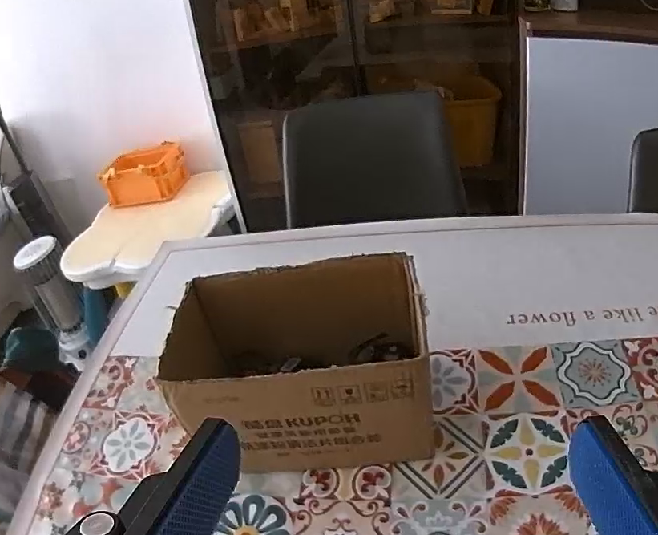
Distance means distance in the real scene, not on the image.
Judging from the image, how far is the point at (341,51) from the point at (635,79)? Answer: roughly 0.78 m
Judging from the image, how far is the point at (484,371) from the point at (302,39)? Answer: roughly 1.07 m
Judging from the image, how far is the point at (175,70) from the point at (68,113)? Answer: roughly 0.56 m
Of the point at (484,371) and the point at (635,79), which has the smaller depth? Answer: It's the point at (484,371).
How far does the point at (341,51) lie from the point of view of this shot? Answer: About 1.28 m from the camera.
